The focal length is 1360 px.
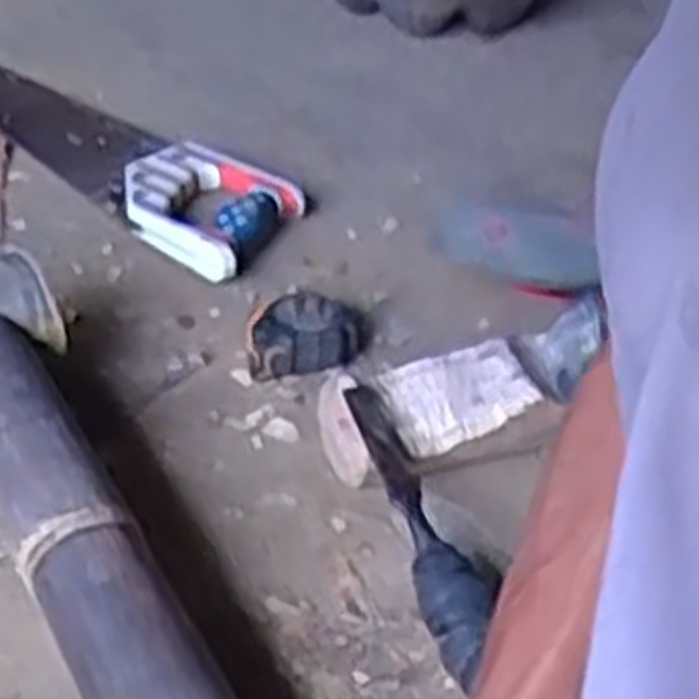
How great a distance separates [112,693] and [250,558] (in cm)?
14.6

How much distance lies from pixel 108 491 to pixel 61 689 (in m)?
0.097

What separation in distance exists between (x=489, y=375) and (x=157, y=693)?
0.936ft

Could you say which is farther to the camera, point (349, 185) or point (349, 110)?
point (349, 110)

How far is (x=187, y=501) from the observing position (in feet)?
2.511

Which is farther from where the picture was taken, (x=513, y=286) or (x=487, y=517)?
(x=513, y=286)

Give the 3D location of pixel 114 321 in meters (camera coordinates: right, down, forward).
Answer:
(-0.149, -0.019, 0.881)

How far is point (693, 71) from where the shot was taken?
0.190 metres

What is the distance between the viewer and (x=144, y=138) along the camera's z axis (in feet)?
3.326

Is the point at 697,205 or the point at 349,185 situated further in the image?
the point at 349,185

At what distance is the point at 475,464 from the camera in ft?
2.578

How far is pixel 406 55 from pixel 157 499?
562 millimetres

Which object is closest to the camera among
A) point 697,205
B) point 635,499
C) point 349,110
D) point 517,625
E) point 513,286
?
point 697,205

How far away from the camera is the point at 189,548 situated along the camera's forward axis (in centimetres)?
73.6

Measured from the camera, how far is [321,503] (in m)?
0.767

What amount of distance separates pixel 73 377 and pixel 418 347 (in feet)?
0.701

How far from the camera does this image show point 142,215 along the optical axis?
0.930 m

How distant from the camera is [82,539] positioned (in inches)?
25.76

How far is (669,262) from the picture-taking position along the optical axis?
0.193 meters

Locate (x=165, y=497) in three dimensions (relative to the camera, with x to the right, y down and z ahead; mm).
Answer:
(-101, 81, 764)

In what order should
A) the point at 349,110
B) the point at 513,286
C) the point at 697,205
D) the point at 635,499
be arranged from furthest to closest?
the point at 349,110 → the point at 513,286 → the point at 635,499 → the point at 697,205

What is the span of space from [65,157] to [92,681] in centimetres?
48.9

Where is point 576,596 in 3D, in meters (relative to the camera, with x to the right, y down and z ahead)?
(0.068, 0.074, 0.411)
